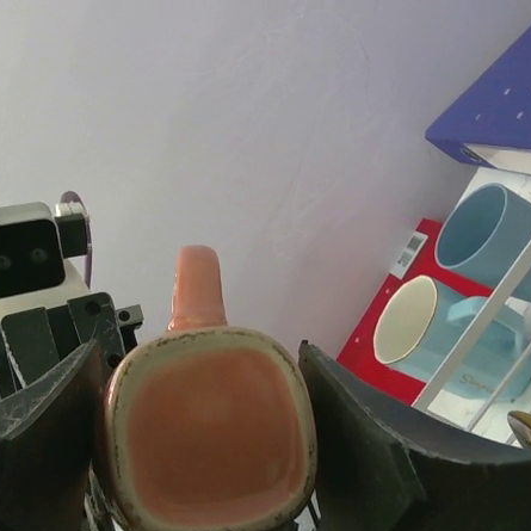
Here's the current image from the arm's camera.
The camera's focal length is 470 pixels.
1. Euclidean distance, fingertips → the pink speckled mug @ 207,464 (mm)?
55mm
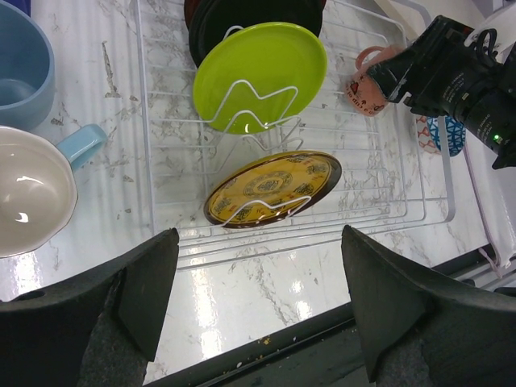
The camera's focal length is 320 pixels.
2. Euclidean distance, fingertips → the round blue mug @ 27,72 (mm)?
278mm
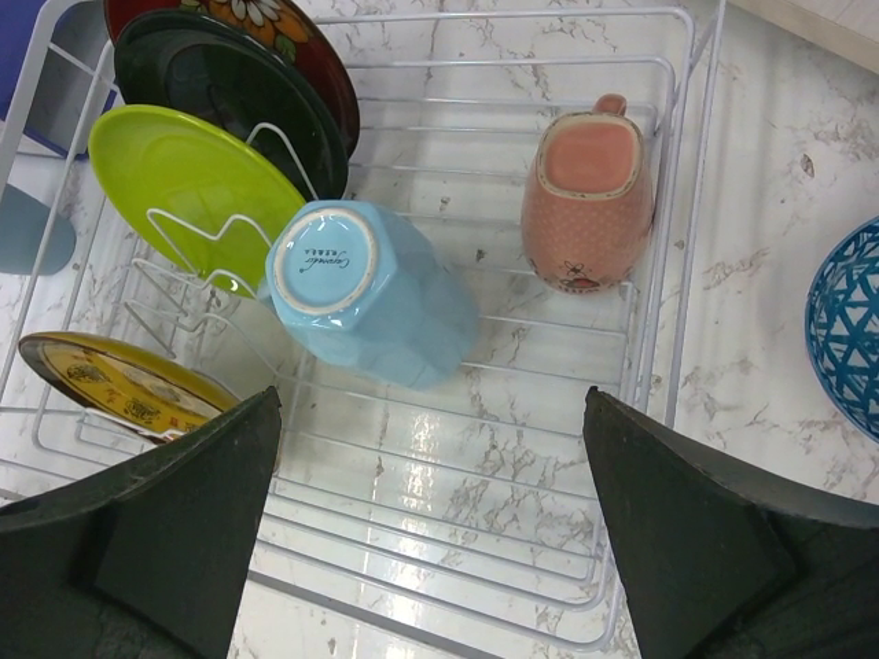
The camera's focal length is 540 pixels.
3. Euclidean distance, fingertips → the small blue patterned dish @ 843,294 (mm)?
239mm
